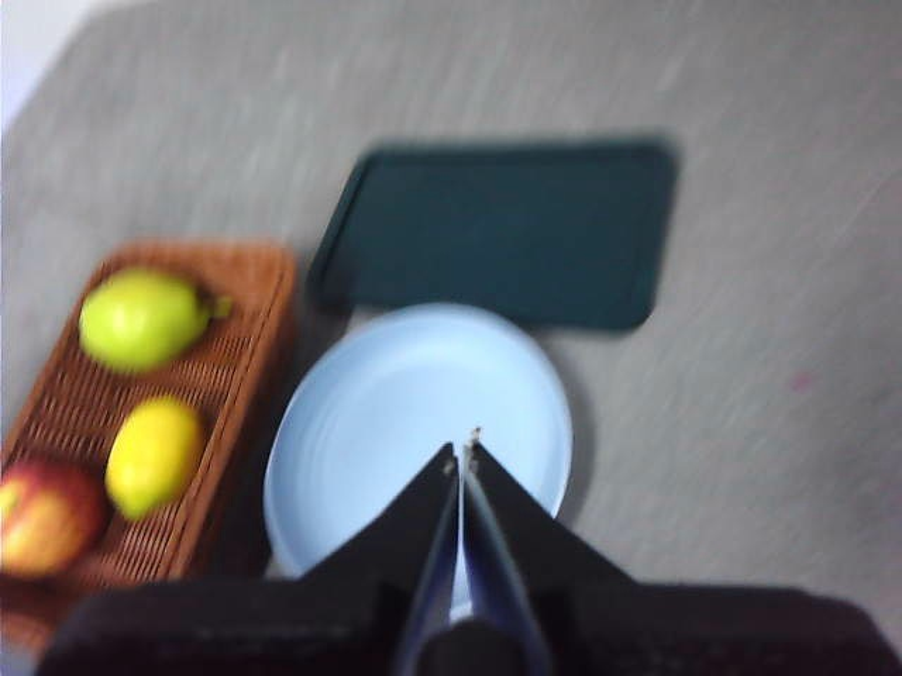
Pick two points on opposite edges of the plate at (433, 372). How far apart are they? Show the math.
Actual span ~ 20.0 cm
Edges: (270, 462), (564, 391)
Apparent span = sqrt((564 - 270)**2 + (462 - 391)**2) = 302 px
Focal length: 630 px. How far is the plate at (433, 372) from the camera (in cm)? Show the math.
Distance from the camera = focal length * actual span / apparent span = 630 * 20.0 / 302 = 41.7 cm
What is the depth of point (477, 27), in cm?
58.4
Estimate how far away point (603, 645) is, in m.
0.05
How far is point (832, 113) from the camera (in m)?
0.42
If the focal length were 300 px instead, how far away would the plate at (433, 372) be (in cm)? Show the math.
Distance from the camera = focal length * actual span / apparent span = 300 * 20.0 / 302 = 19.9 cm
